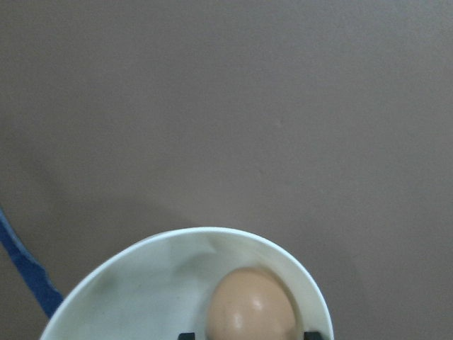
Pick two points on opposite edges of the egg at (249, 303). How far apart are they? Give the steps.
True span ≈ 3.9 cm
Opposite edges: (209, 303), (291, 303)
Apparent span = 291 - 209 = 82 px
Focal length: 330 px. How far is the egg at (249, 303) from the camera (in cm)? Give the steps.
Distance from the camera = focal length × true span / apparent span = 330 × 3.9 / 82 = 15.7 cm
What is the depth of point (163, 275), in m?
0.165
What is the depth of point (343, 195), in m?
0.197
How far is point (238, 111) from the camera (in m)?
0.175
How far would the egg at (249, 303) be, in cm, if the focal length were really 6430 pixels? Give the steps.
Distance from the camera = focal length × true span / apparent span = 6430 × 3.9 / 82 = 305.8 cm
